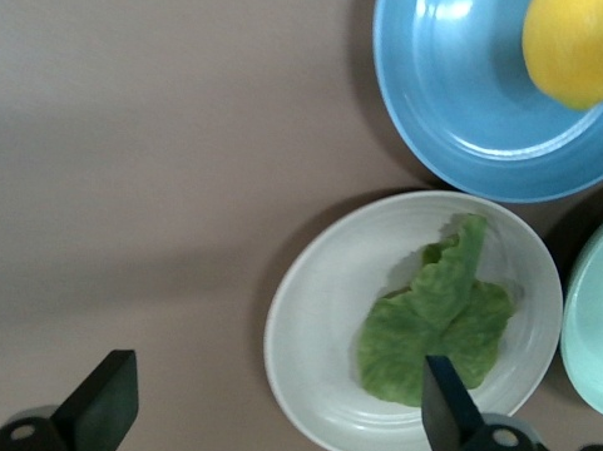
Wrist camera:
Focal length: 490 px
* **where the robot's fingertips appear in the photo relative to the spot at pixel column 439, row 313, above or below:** below
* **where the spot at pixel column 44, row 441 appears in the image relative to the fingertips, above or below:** below
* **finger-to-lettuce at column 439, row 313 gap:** 16.7 centimeters
